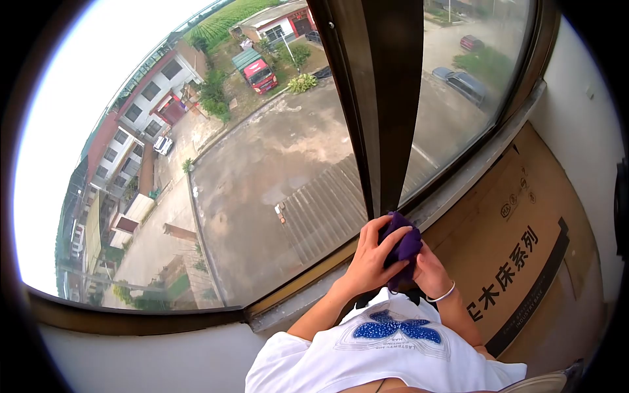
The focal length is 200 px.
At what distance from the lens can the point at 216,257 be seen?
6.402 m

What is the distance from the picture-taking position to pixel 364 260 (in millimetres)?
342

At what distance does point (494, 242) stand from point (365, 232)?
5.041ft

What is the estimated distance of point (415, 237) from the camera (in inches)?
12.59

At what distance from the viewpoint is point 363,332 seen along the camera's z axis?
0.909ft

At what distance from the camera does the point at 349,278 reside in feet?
1.141

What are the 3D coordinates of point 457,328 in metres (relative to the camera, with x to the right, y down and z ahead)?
(0.270, 0.241, 0.285)

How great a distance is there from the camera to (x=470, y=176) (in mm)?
763

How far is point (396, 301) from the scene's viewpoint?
0.429 m

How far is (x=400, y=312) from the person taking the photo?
1.279ft

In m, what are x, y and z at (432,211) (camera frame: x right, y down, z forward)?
(0.463, 0.011, 0.763)

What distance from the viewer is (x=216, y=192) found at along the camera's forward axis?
23.084 feet

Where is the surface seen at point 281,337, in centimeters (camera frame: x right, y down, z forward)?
(-8.3, 25.8, 34.2)
